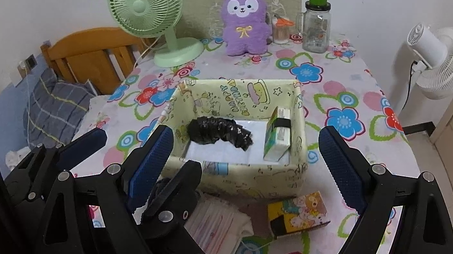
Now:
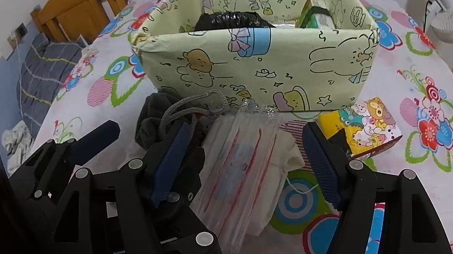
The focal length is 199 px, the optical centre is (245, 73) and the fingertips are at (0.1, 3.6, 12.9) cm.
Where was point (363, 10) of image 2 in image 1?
[303, 138]
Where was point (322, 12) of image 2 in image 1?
[284, 124]
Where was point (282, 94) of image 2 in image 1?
[242, 190]
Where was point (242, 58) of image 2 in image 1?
[212, 175]
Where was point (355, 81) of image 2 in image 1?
[293, 186]
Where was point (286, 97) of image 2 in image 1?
[246, 191]
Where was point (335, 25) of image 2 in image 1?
[291, 137]
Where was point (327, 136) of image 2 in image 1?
[270, 219]
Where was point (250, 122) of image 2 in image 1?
[217, 210]
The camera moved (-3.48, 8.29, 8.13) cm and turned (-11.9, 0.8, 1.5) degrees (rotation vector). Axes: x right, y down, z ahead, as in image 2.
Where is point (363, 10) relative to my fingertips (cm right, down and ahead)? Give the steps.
Match in image 1: (303, 138)
Lens distortion: too large to triangulate
Estimated depth: about 13.6 cm
Right of the camera: about 9.6 cm
Down from the camera: about -5.2 cm
Offset = (right, down, depth) - fingertips = (9.6, -5.2, 13.6) - (0.1, 3.6, 12.9) = (9.5, -8.8, 0.7) cm
If I closed now, would that point be between the fingertips? no
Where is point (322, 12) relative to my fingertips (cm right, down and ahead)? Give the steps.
Match in image 1: (284, 124)
Lens distortion: too large to triangulate
Estimated depth: about 20.7 cm
Right of the camera: about 8.8 cm
Down from the camera: about -7.0 cm
Offset = (right, down, depth) - fingertips = (8.8, -7.0, 20.7) - (0.1, 3.6, 12.9) = (8.7, -10.6, 7.8) cm
If I closed now, would that point be between the fingertips? no
